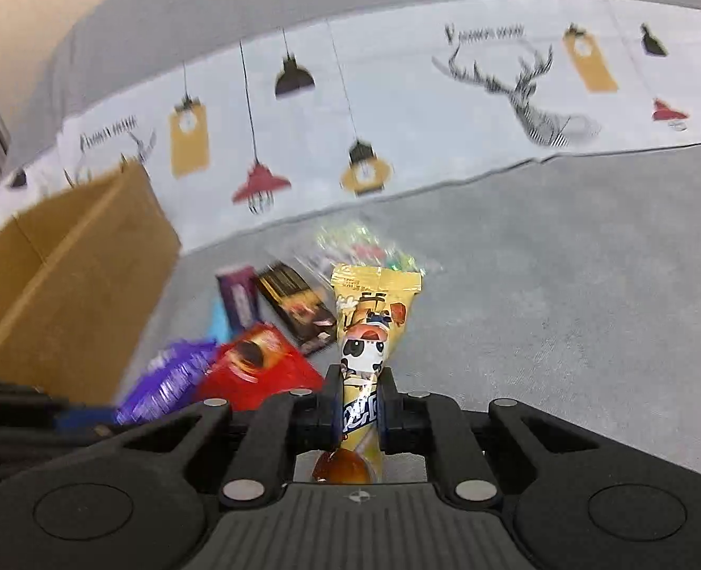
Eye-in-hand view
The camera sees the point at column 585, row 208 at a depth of 0.335 m.
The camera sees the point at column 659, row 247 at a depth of 0.272 m.
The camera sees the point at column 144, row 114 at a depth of 0.514 m.
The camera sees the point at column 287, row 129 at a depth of 0.489 m.
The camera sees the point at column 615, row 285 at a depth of 0.260 m.
